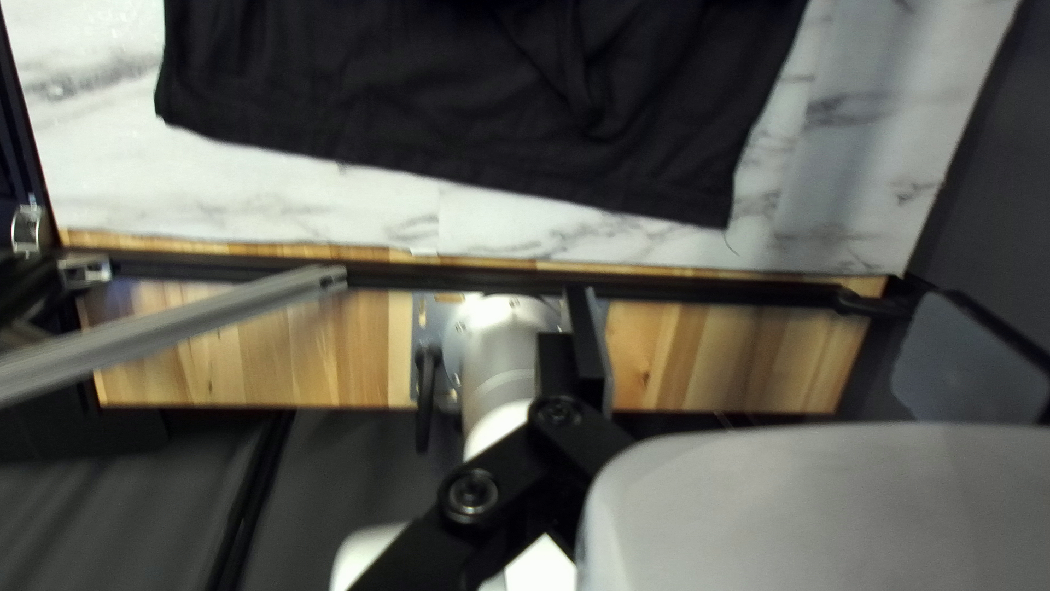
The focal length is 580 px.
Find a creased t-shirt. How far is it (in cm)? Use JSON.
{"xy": [581, 101], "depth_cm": 44.3}
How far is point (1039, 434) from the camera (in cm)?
8.0
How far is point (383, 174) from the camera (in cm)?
47.8
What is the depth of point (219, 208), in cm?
47.5
